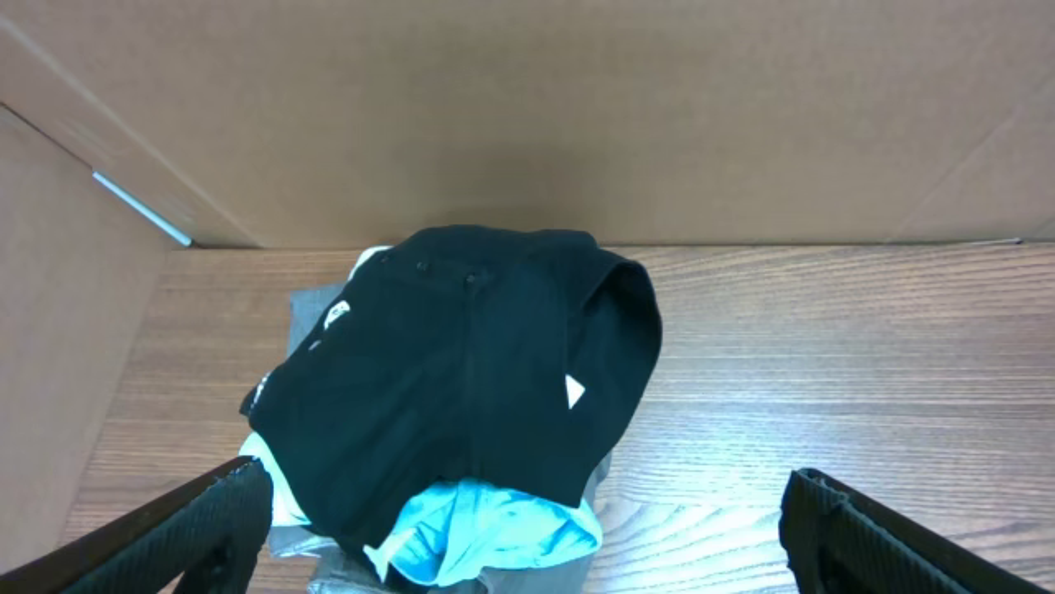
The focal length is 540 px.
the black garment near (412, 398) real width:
0.248 metres
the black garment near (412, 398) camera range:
0.298 metres
